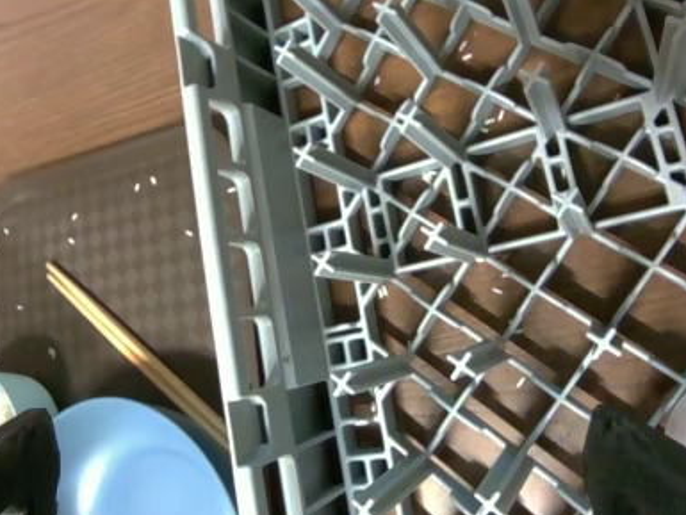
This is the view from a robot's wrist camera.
When you look at this picture and think about how far things are from the camera, which would you say is nearer, the point at [637, 81] or the point at [323, 425]? -> point at [637, 81]
Depth-wise, the point at [439, 367] or the point at [40, 417]: which comes first? -> point at [40, 417]
Straight-line distance, the point at [323, 425] to the point at [439, 367]? In centimeters, please. Round it. Number only. -> 7
I'd like to know the distance between the point at [498, 330] and the point at [494, 255]. In centimeters, please. Round it. Number only. -> 4
What's the depth of the point at [494, 255] in this frame? In centimeters, please. Round it. Number only. -> 31
